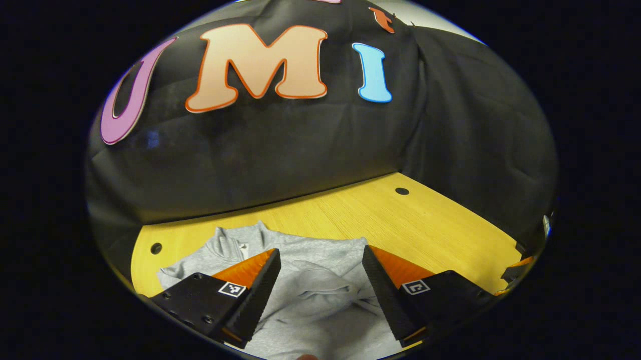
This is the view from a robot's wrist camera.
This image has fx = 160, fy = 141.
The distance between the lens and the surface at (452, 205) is 0.45 m.
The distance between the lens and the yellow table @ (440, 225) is 0.37 m.
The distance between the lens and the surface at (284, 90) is 0.32 m.
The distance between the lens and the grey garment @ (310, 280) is 0.23 m.
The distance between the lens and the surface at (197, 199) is 0.33 m.
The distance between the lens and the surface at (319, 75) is 0.33 m.
